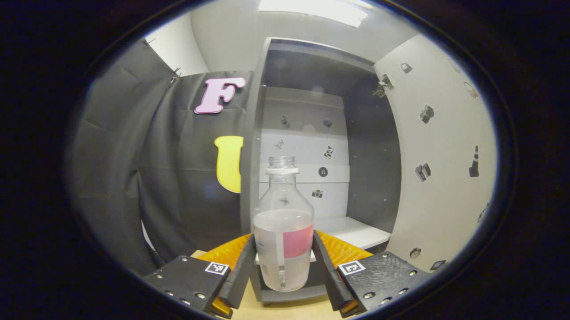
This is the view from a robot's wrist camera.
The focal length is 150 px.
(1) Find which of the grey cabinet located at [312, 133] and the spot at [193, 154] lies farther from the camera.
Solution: Farther: the spot at [193, 154]
